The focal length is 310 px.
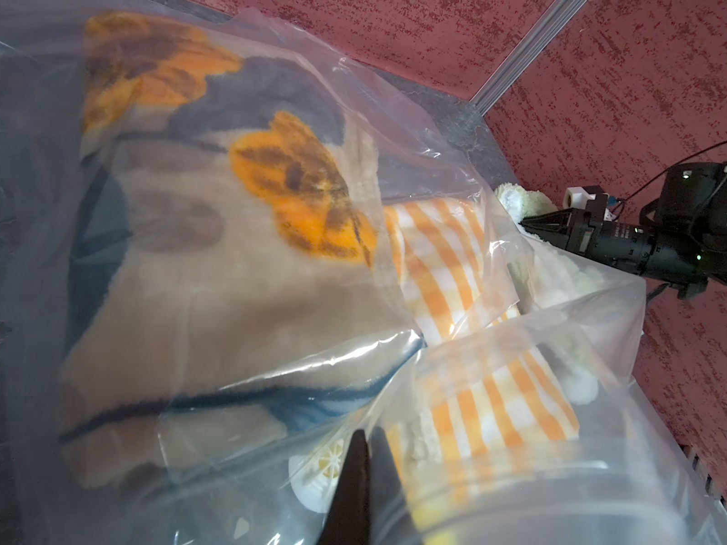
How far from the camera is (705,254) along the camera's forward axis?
1.089ft

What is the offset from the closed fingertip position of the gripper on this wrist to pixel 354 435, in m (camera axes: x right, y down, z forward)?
(-0.004, -0.005, -0.006)

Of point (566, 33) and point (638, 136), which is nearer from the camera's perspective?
point (638, 136)

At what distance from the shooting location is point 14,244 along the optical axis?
6.44 inches

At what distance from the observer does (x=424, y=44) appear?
0.53m

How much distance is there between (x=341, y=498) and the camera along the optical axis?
0.07 meters

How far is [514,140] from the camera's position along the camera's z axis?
2.234 ft

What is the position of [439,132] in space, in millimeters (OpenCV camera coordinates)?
(130, -224, 517)

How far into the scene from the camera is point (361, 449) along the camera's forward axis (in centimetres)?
8.2

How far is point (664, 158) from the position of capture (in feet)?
1.61

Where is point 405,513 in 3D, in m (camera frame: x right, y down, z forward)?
(0.009, 0.050, 0.067)

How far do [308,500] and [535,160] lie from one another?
0.71m

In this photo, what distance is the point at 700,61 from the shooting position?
44.8 cm

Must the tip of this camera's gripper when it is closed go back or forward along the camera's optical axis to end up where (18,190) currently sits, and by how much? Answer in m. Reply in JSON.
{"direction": "forward", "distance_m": 0.082}

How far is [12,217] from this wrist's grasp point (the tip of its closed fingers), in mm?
222

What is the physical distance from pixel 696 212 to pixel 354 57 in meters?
0.50

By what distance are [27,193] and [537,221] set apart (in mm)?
501

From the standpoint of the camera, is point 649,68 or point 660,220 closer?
point 660,220

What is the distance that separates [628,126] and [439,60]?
1.155 ft

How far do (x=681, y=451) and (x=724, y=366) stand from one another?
0.479 ft

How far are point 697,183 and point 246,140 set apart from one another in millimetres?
457

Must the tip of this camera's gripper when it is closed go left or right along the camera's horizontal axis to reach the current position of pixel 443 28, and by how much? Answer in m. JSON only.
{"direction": "right", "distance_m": 0.136}

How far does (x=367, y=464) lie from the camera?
78 millimetres

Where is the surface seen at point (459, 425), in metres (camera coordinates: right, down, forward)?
(0.069, 0.102, 0.217)

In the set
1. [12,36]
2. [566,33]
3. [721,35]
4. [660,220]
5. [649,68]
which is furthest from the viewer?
[566,33]

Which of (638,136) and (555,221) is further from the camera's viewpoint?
(638,136)

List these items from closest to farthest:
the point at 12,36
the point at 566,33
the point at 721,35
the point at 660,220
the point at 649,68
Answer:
the point at 12,36 < the point at 660,220 < the point at 721,35 < the point at 649,68 < the point at 566,33
